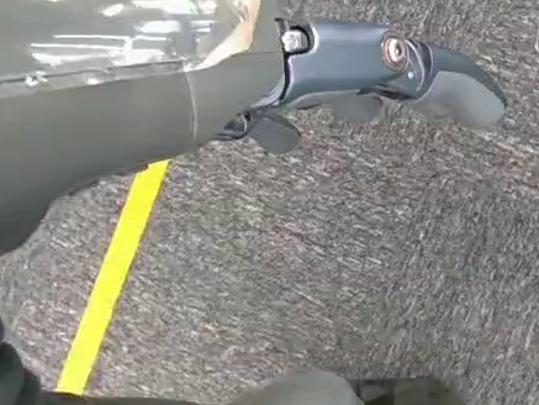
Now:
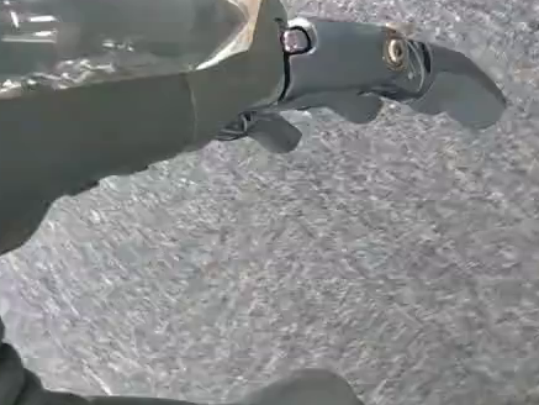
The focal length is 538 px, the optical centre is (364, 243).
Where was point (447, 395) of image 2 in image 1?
[280, 361]
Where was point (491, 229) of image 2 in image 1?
[340, 215]
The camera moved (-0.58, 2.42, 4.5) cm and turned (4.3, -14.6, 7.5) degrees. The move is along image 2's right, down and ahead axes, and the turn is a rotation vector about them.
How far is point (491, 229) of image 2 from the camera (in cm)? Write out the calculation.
Match in image 1: (340, 215)
Lens distortion: small
Corrected for the turn = (340, 215) rotated by (-4.3, 14.6, -7.5) degrees = (478, 250)
Shift in y = 250 - 229 = 21 px
Pixels from centre = 250 - 243 = 7 px
Depth = (focal length * move down - pixels from centre * move ahead) / shift = (538 * 2.42 - 7 * 4.5) / 21 = (1301.96 - 31.5) / 21 = 1270.46 / 21 = 60.5 cm
